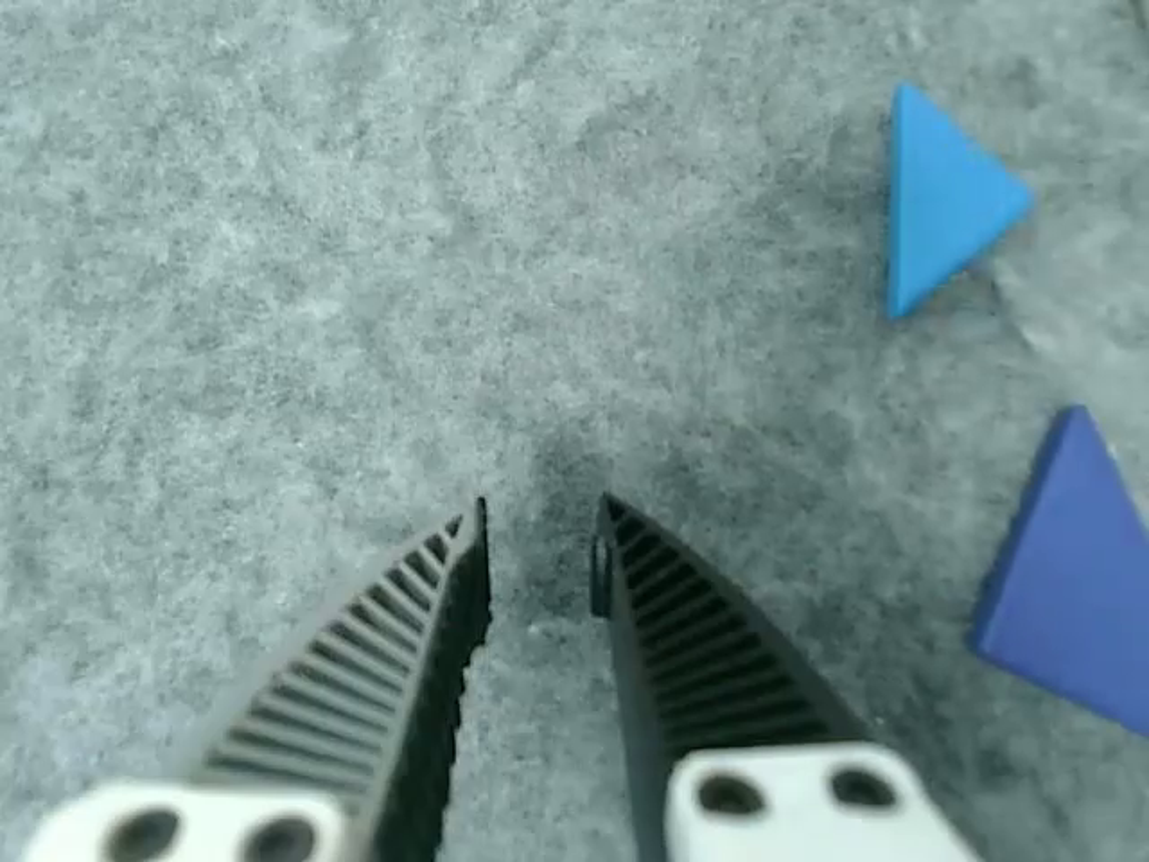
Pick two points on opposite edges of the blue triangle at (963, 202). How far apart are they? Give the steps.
Real size ~ 2.5 cm
Endpoints: (891, 200), (1031, 204)
Size in pixels = sqrt((1031 - 891)**2 + (204 - 200)**2) = 140 px
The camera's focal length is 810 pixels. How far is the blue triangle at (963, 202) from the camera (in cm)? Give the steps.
Distance from the camera = focal length * real size / size in pixels = 810 * 2.5 / 140 = 14.5 cm
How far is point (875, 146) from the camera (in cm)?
16.2
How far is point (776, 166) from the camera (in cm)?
16.3
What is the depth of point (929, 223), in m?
0.150
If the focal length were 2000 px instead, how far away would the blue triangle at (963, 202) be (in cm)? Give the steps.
Distance from the camera = focal length * real size / size in pixels = 2000 * 2.5 / 140 = 35.7 cm
